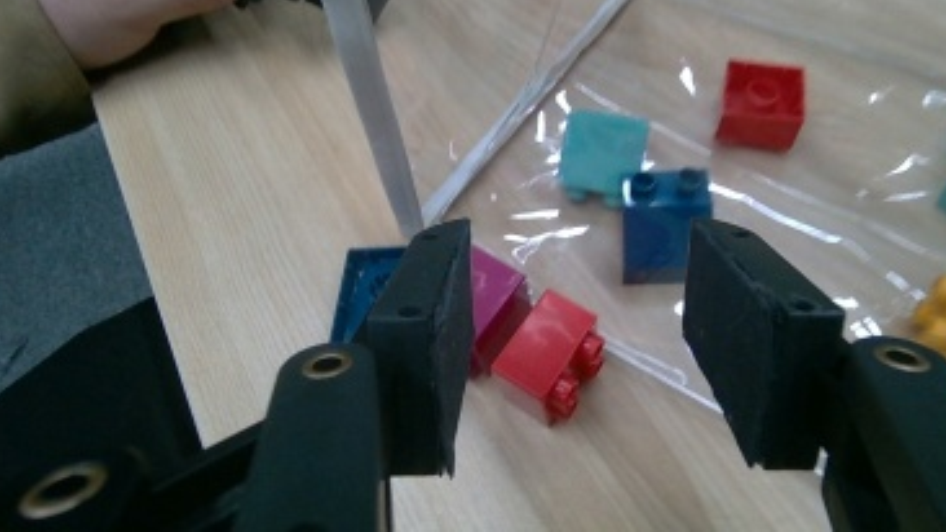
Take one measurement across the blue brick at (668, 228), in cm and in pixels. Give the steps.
Real span ≈ 4.0 cm
Endpoints: (668, 171), (668, 280)
Apparent span = 280 − 171 = 109 px
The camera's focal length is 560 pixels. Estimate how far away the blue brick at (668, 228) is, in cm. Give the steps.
Depth = focal length × real span ÷ apparent span = 560 × 4.0 ÷ 109 = 20.6 cm
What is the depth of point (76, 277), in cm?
103.5
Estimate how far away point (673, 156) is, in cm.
24.4
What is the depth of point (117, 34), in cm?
28.6
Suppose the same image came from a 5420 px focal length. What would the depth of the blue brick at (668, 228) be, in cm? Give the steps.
Depth = focal length × real span ÷ apparent span = 5420 × 4.0 ÷ 109 = 198.9 cm
